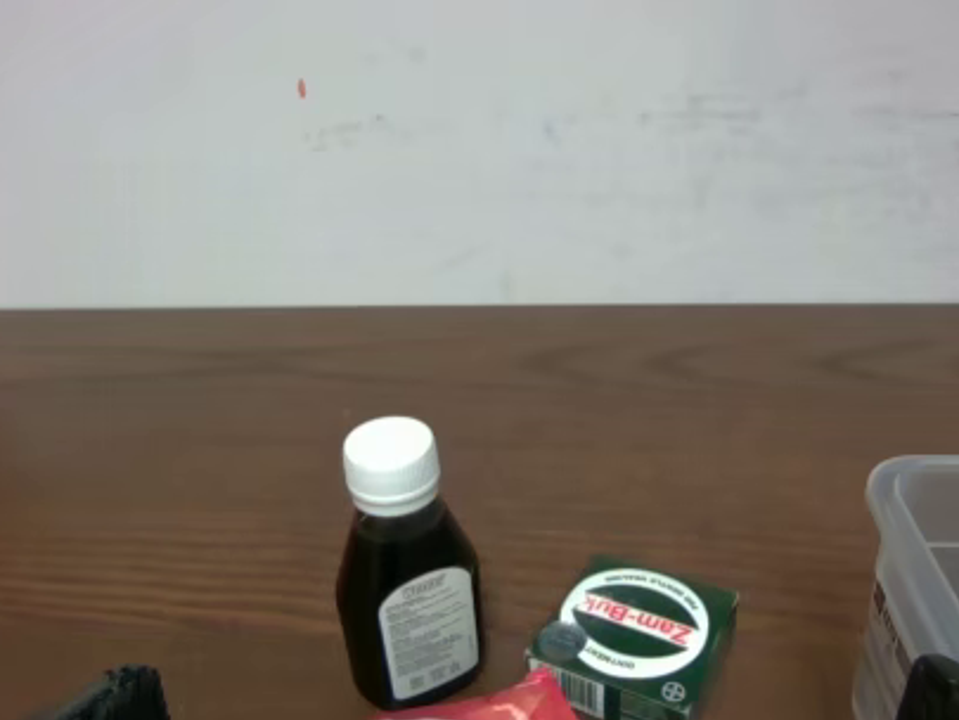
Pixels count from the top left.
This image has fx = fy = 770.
Input: For grasp planning, which is the physically smaller object: the white cap at column 391, row 460 or the green Zam-Buk box at column 633, row 643?
Output: white cap
Input: To put the green Zam-Buk box at column 633, row 643 where the white cap at column 391, row 460 is, should it go right or left in the photo?
Output: left
Input: Compared to the bottle, does the green Zam-Buk box at column 633, row 643 lie to the left or the right in this wrist-camera image?
Output: right
Input: For the green Zam-Buk box at column 633, row 643 to reach the white cap at column 391, row 460, which vertical direction in the image does it need to move?
Output: up
Input: To get to the white cap at column 391, row 460, what vertical direction in the photo does the bottle need to move in?
Output: up
